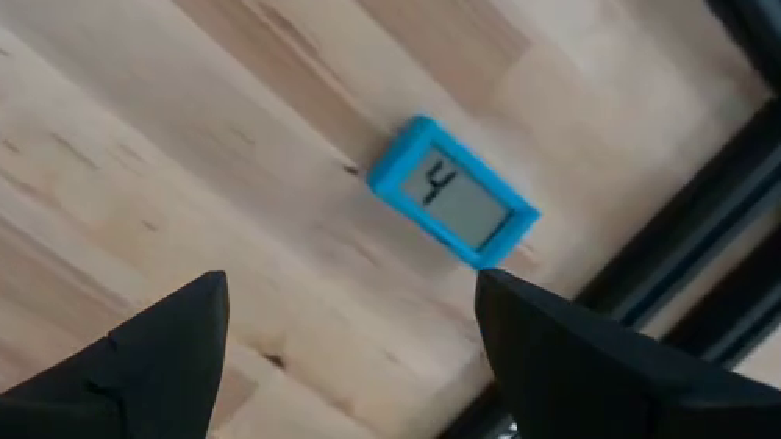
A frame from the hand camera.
(1) Two claims: the black frame rail at 727,225 is to the left of the grey display at 452,213, or the black frame rail at 727,225 is to the right of the grey display at 452,213, from the camera's view. Which direction appears in the false claim: right or left?
A) right B) left
Solution: B
(2) If the black frame rail at 727,225 stays put and the grey display at 452,213 is nudged sideways toward it, is the grey display at 452,213 nudged left or right?
A) left B) right
Solution: B
